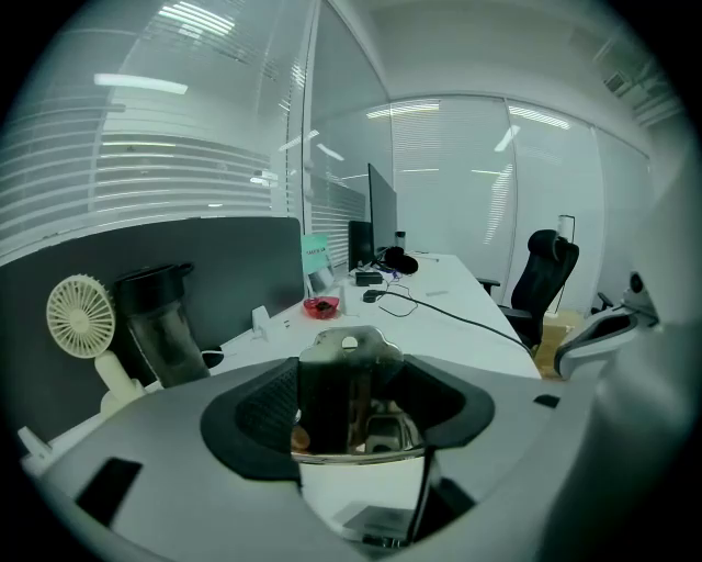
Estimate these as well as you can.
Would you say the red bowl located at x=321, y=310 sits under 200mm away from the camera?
no
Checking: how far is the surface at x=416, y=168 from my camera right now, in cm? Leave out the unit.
133.6
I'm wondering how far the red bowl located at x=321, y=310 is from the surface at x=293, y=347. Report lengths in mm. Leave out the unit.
127
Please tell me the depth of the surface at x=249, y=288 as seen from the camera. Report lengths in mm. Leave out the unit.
310
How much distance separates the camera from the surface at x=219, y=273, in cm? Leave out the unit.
24.9
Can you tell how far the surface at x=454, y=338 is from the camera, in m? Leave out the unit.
0.313
